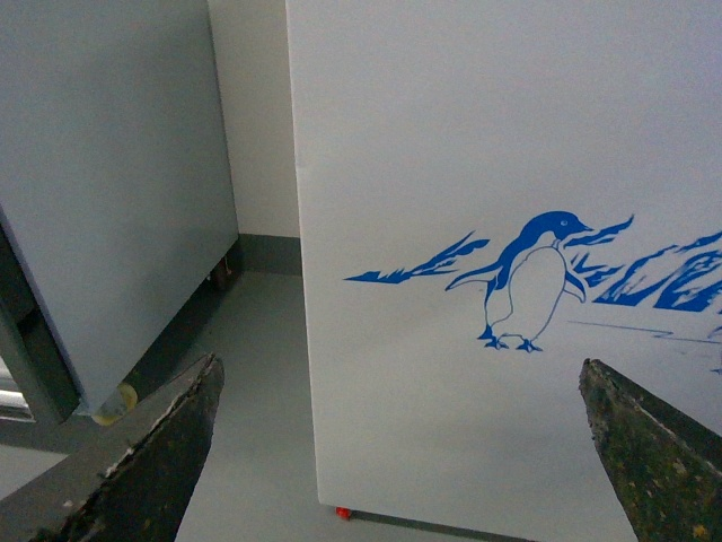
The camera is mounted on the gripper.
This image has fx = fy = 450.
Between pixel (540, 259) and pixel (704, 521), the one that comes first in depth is pixel (704, 521).
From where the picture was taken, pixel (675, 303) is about 308 millimeters away.
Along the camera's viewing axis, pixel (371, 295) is 346 millimeters out.
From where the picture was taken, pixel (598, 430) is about 92 millimeters away.
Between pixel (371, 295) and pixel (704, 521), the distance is 283 millimeters.
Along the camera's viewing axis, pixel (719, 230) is 278 millimeters out.
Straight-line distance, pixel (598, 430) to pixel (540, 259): 233 millimeters.
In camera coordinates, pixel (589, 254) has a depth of 300 millimeters.
